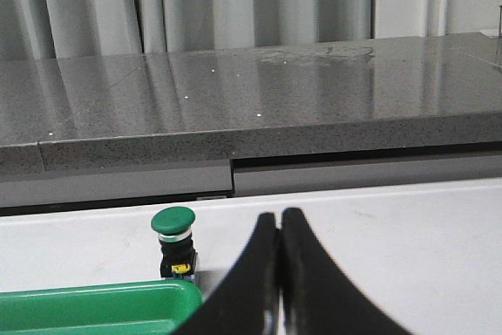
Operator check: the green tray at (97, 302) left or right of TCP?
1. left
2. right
1

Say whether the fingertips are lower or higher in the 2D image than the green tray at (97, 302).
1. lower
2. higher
2

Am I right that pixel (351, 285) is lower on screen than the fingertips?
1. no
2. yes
2

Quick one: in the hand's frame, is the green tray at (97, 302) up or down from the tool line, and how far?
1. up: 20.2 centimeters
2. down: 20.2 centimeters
2

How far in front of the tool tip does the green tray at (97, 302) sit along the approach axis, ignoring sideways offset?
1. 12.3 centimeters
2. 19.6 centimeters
2

